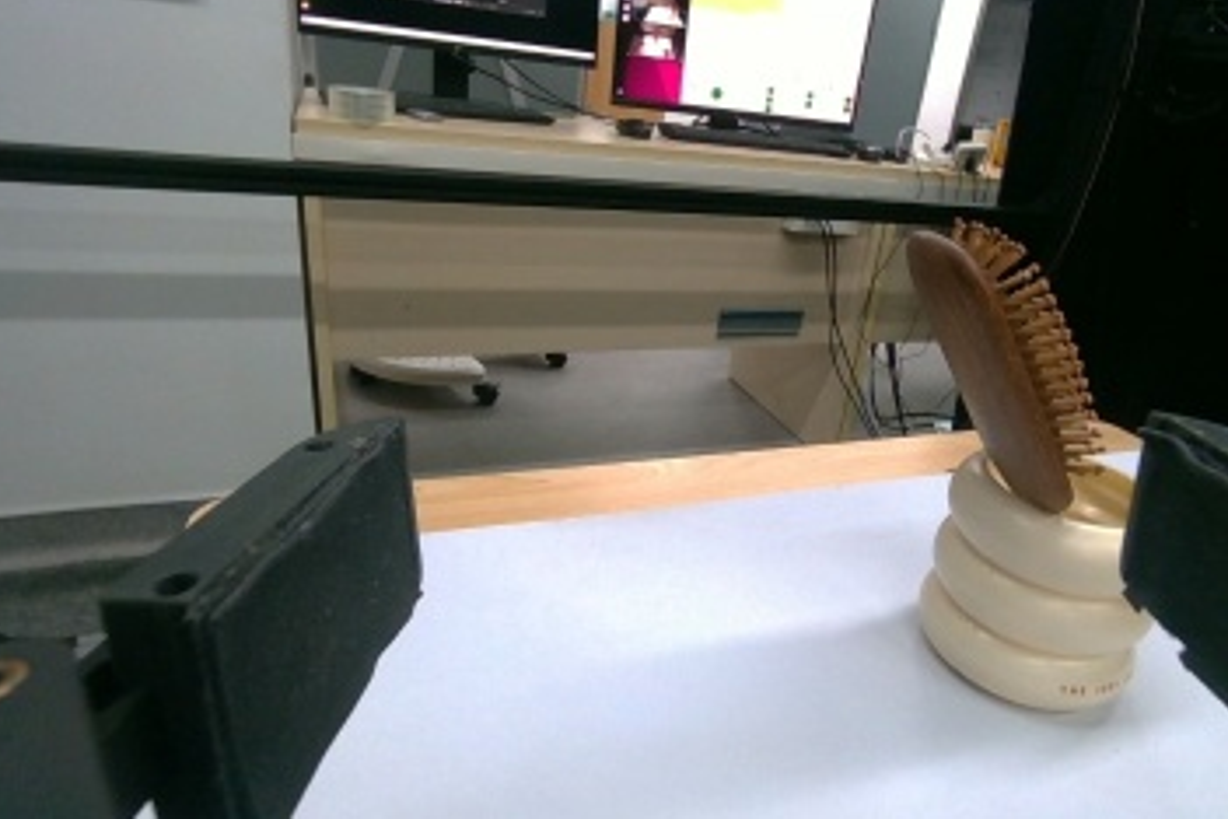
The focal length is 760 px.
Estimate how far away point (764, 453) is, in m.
0.614
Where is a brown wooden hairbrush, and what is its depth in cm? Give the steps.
Position in the image: (998, 320)
Endpoints: (960, 384), (1069, 337)
Apparent size = √((1069 − 960)² + (384 − 337)²) = 119 px
Physical size ≈ 4.6 cm
Distance = focal length × physical size / apparent size = 760 × 4.6 / 119 = 29.4 cm
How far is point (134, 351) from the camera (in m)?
1.239
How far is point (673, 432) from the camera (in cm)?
202.4
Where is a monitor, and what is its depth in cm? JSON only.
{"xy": [739, 50], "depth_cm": 175.4}
